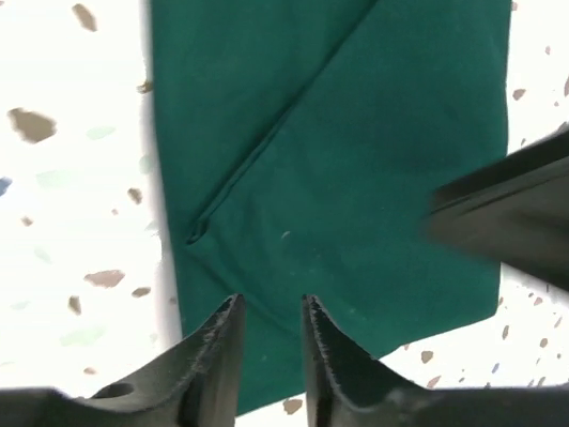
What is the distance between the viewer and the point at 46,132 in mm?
210

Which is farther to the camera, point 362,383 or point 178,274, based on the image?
point 178,274

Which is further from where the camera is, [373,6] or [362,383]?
[373,6]

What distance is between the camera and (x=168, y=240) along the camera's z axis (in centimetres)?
25.2

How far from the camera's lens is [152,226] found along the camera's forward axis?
0.245 m

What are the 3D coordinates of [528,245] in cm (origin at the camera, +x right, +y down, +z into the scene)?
(10.2, 1.3, 17.0)

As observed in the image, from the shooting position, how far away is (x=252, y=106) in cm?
25.5

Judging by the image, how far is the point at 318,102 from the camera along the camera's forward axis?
10.57 inches

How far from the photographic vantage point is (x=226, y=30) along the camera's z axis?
238 mm

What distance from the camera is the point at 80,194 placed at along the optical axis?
223 millimetres

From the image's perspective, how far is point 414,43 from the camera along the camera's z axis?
296 millimetres

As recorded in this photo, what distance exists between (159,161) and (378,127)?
5.82 inches

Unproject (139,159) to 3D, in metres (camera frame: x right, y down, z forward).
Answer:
(-0.080, -0.029, 0.233)

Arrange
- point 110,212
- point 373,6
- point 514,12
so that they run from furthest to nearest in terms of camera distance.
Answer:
point 514,12
point 373,6
point 110,212

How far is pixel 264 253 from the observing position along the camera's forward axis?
0.875 feet

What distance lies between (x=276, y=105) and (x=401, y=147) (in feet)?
0.330

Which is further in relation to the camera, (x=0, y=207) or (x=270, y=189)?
(x=270, y=189)

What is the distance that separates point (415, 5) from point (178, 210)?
0.699 ft

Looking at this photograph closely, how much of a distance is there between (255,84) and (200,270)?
118 millimetres

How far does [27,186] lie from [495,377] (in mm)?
507

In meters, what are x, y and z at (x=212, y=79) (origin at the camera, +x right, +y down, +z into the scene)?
(-0.041, -0.076, 0.240)

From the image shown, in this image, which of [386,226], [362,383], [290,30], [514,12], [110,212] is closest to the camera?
[362,383]

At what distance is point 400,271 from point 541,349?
13.47 inches
